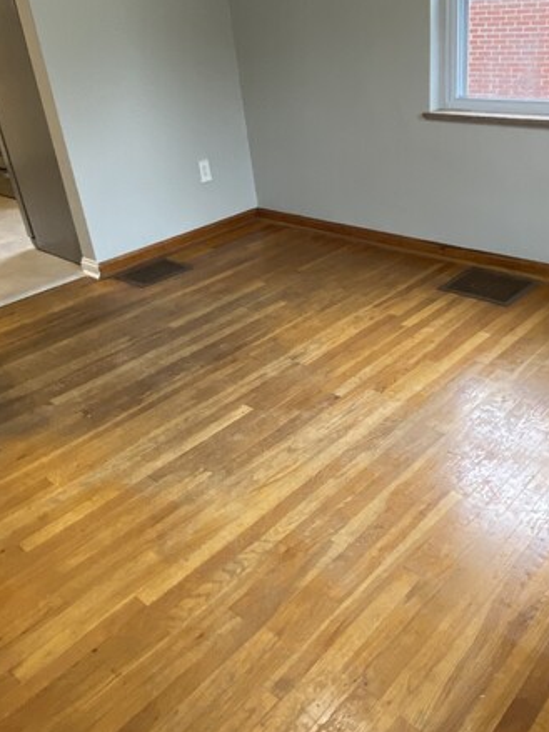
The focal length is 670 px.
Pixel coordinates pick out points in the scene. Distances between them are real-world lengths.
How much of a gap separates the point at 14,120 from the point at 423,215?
2.52m

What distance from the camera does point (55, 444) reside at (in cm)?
254

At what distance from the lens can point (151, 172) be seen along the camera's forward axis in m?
4.07

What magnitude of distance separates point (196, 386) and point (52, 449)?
59cm

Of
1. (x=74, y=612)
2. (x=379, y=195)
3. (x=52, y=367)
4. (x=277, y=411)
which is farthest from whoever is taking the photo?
(x=379, y=195)

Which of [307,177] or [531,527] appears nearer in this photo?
[531,527]

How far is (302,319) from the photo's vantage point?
3199mm

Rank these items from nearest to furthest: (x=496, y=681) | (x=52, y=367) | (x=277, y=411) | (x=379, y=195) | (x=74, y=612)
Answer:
(x=496, y=681)
(x=74, y=612)
(x=277, y=411)
(x=52, y=367)
(x=379, y=195)

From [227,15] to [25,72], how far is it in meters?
1.24

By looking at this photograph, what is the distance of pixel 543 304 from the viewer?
3.02 meters

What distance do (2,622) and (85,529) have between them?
345 mm

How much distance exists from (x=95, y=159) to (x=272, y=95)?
1147 mm

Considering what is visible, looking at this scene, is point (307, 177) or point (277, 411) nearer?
point (277, 411)

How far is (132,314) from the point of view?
3.52 meters

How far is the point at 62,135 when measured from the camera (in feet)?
12.1

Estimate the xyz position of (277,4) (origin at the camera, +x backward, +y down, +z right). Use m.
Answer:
(-3.79, -2.09, 0.03)

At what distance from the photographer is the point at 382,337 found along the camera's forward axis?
2919mm

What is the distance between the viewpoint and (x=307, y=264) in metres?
3.82

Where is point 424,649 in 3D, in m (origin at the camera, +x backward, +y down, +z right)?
(-1.56, 0.66, 0.36)

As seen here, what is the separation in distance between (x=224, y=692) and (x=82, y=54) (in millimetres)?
3276

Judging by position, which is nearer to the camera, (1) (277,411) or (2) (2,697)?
(2) (2,697)

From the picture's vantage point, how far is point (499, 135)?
3.12 meters

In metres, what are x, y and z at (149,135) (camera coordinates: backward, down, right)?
(-4.00, -1.37, -0.72)
